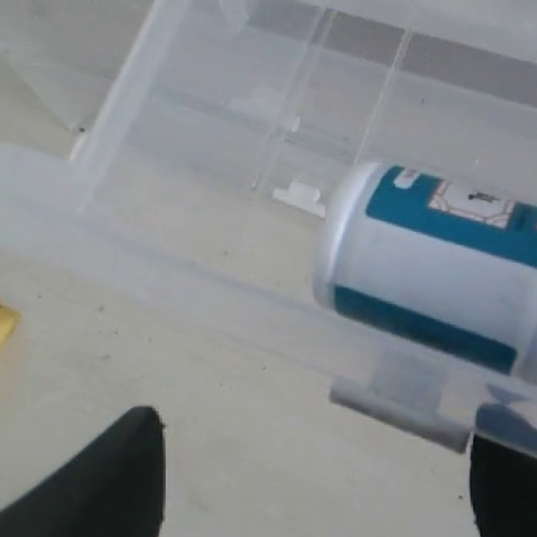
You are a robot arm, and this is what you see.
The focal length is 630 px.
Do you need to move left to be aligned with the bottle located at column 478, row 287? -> no
